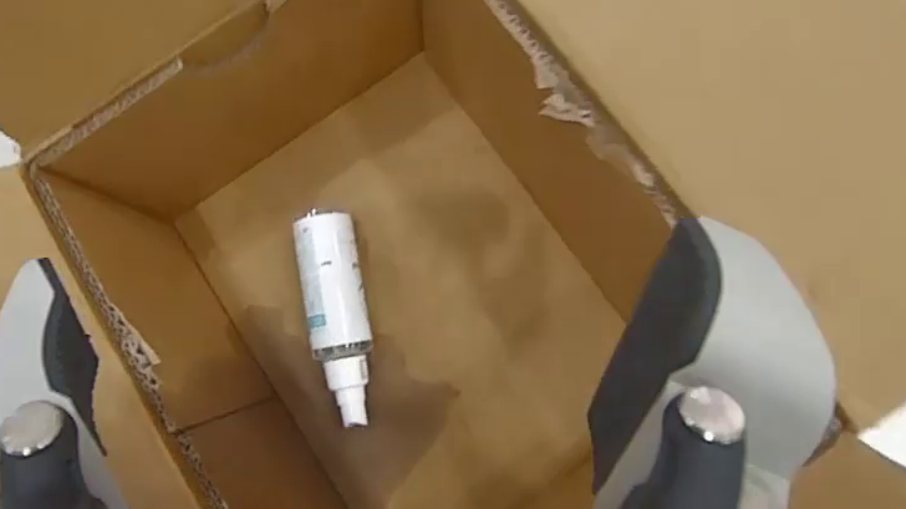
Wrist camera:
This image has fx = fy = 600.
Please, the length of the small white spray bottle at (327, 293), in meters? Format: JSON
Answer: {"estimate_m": 0.133}
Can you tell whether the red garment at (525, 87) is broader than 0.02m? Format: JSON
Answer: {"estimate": null}
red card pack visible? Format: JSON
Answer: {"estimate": false}
